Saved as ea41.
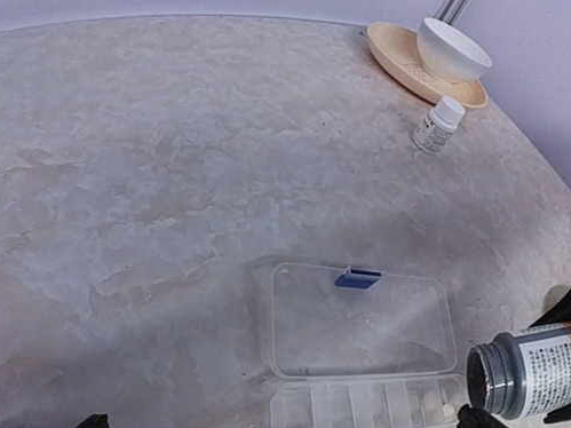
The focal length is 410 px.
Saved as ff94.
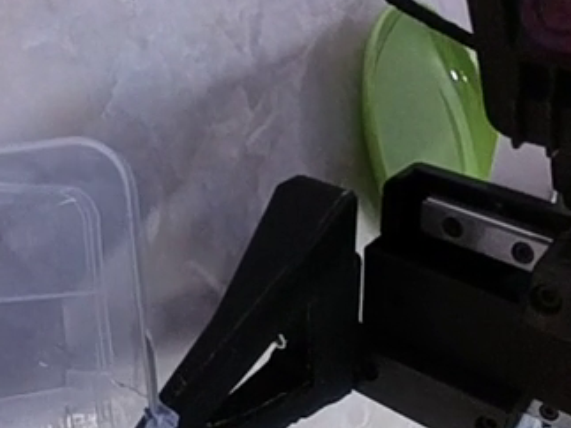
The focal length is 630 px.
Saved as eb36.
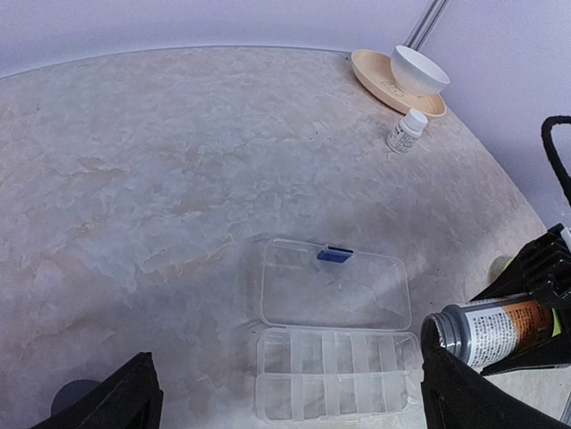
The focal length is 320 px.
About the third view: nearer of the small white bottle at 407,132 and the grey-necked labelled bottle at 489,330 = grey-necked labelled bottle
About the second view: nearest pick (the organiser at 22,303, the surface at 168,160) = organiser at 22,303
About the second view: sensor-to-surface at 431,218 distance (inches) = 6.3
